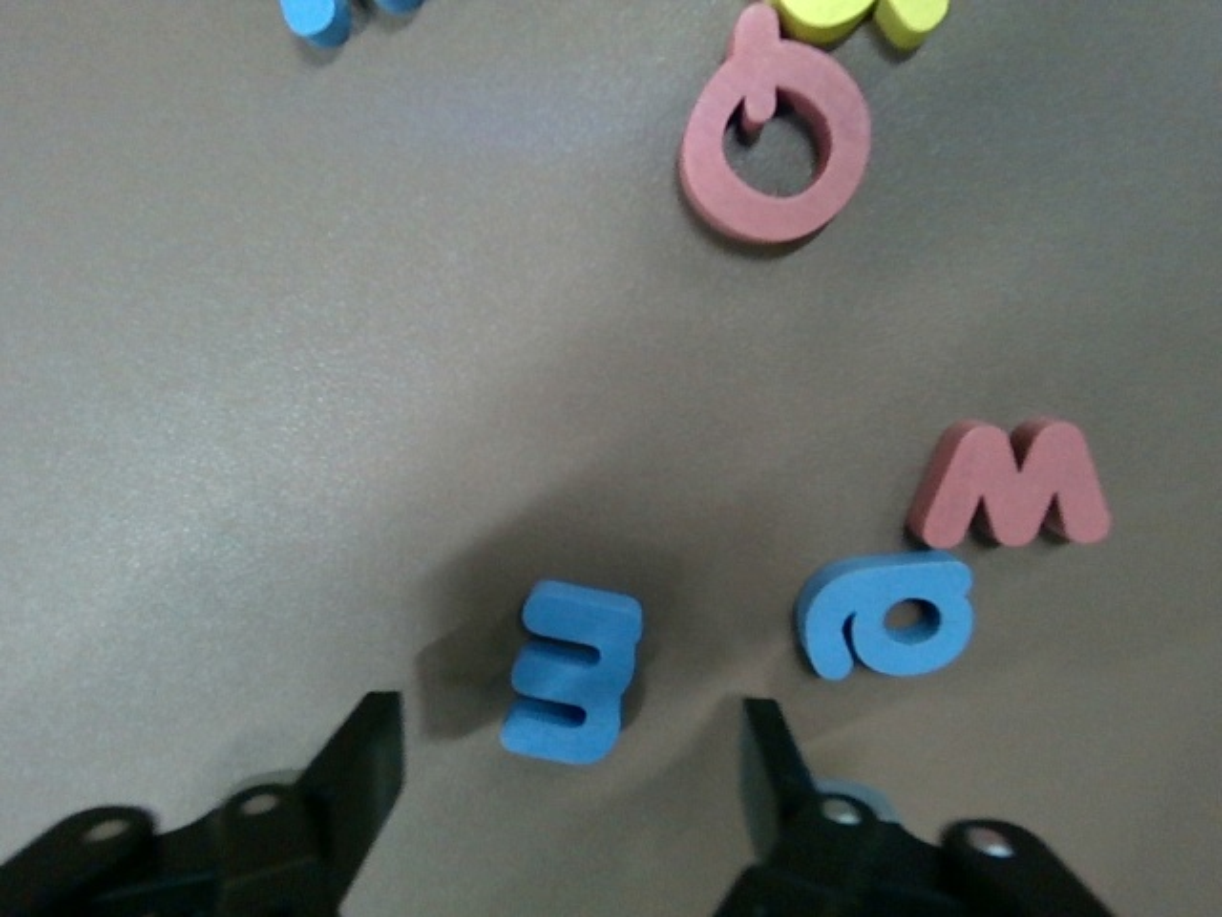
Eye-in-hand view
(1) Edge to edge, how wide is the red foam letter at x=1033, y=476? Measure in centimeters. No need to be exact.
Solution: I'd say 2 cm.
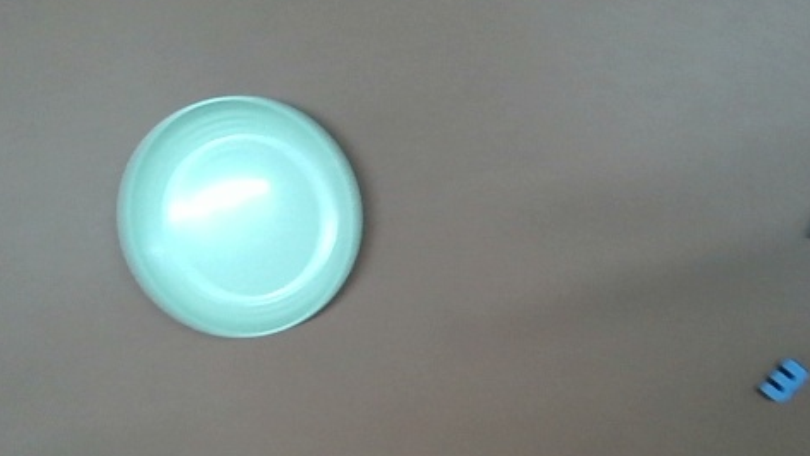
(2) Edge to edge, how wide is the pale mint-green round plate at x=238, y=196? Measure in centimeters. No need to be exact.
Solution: I'd say 20 cm.
